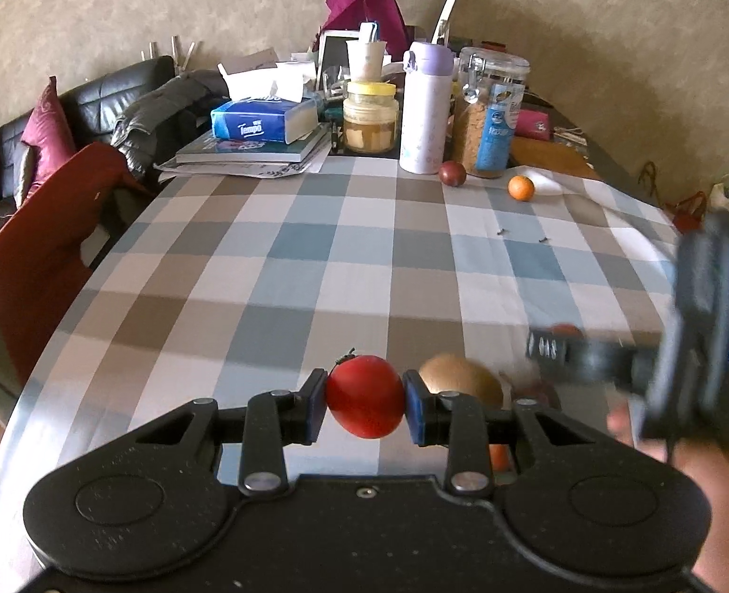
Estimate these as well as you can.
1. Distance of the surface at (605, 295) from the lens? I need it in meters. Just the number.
0.330
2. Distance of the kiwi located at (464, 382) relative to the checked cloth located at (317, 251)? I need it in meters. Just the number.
0.217
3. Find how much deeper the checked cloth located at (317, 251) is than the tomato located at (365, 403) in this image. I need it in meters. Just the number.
0.235
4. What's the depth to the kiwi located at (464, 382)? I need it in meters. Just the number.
0.210
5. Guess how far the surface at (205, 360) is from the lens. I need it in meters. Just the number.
0.269
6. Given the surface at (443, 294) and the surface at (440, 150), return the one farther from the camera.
surface at (440, 150)
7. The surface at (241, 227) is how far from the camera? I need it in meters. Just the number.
0.396
